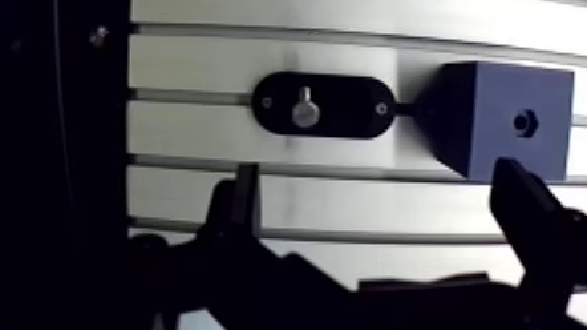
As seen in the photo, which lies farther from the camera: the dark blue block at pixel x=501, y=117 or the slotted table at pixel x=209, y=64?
the slotted table
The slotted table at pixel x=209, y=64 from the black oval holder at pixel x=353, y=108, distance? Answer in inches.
4.3 inches
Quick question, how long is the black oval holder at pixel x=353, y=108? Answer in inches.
4.2 inches
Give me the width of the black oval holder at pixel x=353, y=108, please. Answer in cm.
4.4 centimetres
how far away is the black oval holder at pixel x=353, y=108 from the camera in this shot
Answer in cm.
36.1 centimetres
